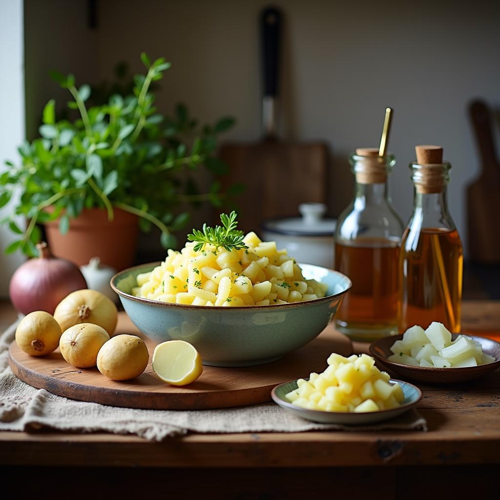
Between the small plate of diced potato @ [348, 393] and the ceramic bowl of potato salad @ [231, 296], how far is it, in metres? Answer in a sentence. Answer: A string stretched from the ceramic bowl of potato salad @ [231, 296] to the small plate of diced potato @ [348, 393] would measure 0.16 metres.
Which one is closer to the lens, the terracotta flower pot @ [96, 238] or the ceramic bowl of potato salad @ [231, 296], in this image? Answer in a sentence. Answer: Comparing the terracotta flower pot @ [96, 238] with the ceramic bowl of potato salad @ [231, 296], the nearer to the camera is the ceramic bowl of potato salad.
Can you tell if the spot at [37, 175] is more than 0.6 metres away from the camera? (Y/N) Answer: Y
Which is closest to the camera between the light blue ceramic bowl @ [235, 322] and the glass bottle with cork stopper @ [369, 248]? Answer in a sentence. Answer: Between the light blue ceramic bowl @ [235, 322] and the glass bottle with cork stopper @ [369, 248], the one more in the foreground is the light blue ceramic bowl.
